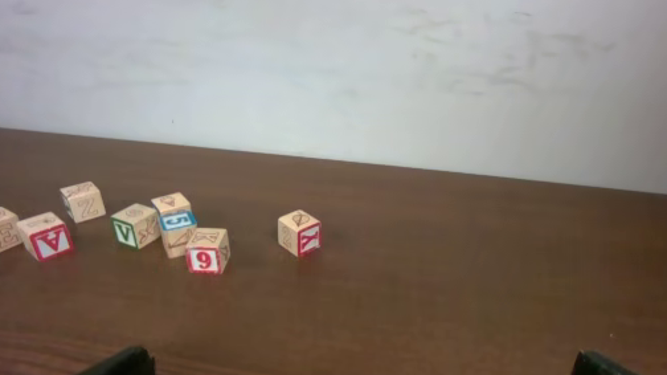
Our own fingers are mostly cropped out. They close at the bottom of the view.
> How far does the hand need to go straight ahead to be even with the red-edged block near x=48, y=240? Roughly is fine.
0.27 metres.
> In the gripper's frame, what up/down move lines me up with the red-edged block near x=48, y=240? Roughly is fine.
Down by 0.11 metres.
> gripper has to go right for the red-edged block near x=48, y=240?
No.
